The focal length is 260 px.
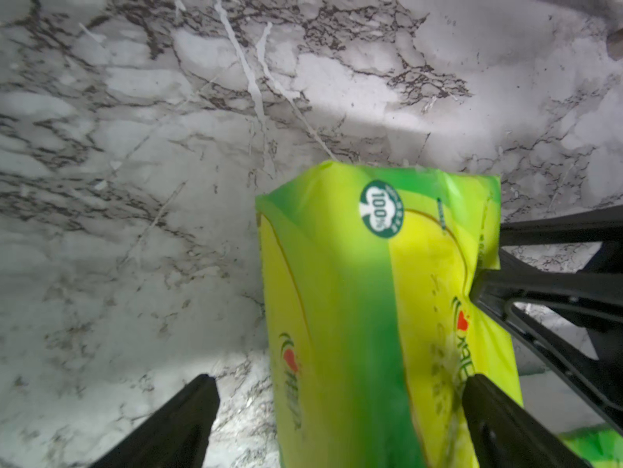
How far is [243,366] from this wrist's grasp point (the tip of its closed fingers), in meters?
0.055

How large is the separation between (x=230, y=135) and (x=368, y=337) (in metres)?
0.107

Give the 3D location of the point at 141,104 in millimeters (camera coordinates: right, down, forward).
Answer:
(-73, -52, 121)

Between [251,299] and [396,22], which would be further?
[396,22]

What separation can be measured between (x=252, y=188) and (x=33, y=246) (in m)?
0.085

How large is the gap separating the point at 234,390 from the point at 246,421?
1.6 cm

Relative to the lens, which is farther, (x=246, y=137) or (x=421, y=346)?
(x=246, y=137)

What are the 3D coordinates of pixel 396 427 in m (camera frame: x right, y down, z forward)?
(0.024, 0.051, 0.071)

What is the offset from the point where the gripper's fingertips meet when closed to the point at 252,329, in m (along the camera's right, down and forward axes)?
(-0.037, -0.008, 0.037)

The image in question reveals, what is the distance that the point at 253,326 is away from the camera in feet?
0.429

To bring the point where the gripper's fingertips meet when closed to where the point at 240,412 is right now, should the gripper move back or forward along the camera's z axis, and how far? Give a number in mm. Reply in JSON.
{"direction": "forward", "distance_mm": 34}

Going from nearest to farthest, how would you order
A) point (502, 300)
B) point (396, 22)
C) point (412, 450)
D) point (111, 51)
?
1. point (412, 450)
2. point (502, 300)
3. point (111, 51)
4. point (396, 22)

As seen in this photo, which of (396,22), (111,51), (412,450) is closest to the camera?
(412,450)

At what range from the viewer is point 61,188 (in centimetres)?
11.3

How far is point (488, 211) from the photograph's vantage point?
0.353 ft

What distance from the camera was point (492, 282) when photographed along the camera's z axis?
96 mm

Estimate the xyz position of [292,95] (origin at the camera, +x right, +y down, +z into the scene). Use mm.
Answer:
(-9, -67, 138)

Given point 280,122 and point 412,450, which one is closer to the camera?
point 412,450

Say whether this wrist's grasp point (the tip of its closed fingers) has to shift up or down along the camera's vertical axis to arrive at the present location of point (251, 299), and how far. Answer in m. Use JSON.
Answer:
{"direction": "up", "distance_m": 0.021}

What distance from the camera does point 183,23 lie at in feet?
0.413

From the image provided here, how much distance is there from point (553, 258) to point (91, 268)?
0.292 meters

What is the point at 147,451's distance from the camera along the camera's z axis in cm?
6.7

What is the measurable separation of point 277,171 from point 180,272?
0.063m

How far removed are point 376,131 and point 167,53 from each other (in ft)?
0.352

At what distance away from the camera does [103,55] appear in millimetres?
118

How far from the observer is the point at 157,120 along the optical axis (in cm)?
12.2

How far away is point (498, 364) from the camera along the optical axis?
10.3 centimetres
